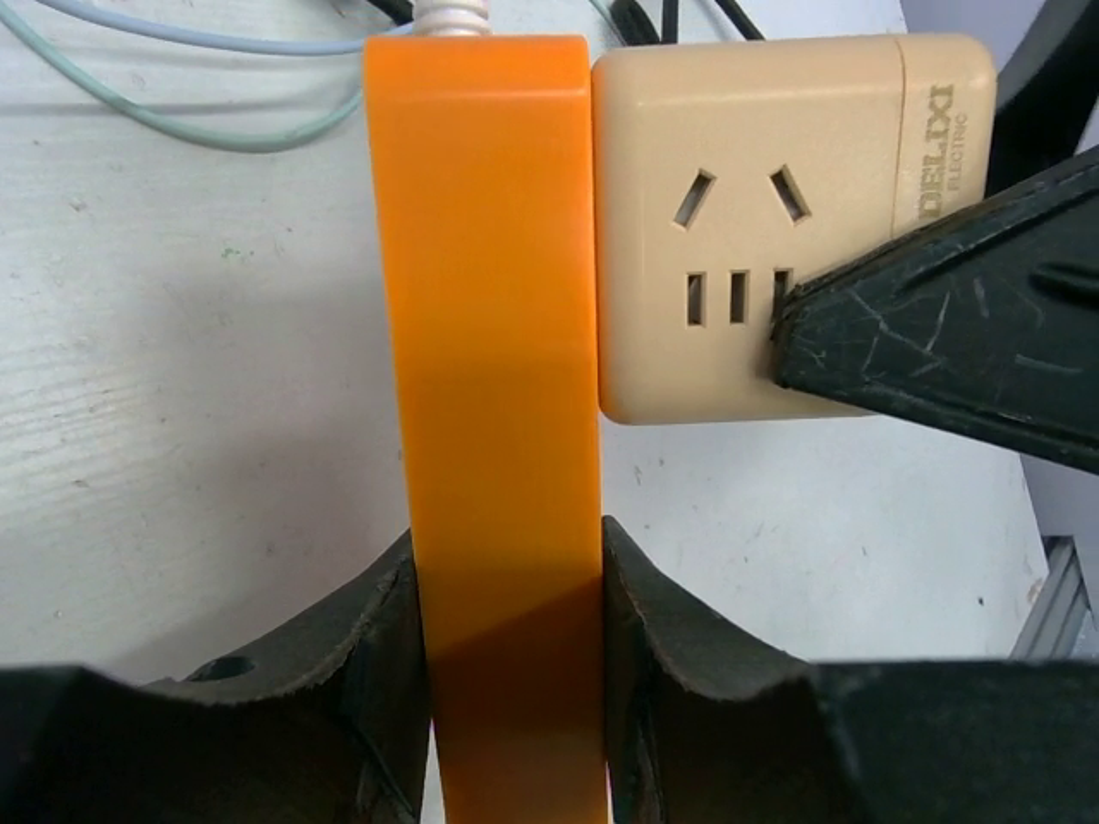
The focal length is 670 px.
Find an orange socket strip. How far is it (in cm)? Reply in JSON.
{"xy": [478, 121], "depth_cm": 8.9}
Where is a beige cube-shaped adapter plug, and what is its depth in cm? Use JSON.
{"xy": [758, 163], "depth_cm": 9.3}
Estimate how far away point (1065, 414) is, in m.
0.091
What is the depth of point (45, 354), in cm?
14.4
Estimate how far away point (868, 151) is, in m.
0.092
